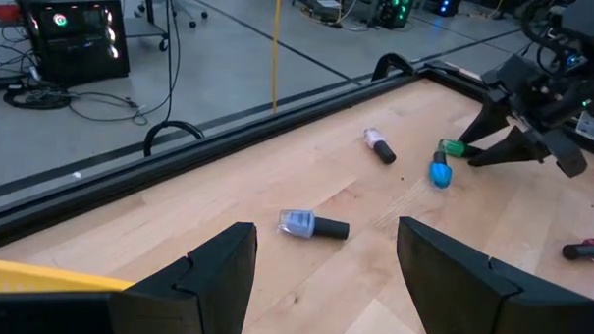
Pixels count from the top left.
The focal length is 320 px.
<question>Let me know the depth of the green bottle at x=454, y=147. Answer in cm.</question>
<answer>approximately 43.7 cm</answer>
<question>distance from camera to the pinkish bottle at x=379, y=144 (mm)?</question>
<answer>approximately 406 mm</answer>
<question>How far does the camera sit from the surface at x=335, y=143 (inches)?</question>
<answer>approximately 16.2 in</answer>
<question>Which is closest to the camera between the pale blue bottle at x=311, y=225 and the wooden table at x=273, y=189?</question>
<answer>the pale blue bottle</answer>
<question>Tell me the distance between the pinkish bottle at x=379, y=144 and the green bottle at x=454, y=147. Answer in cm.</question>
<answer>approximately 11.6 cm</answer>
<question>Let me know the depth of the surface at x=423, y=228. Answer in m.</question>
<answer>approximately 0.094 m</answer>
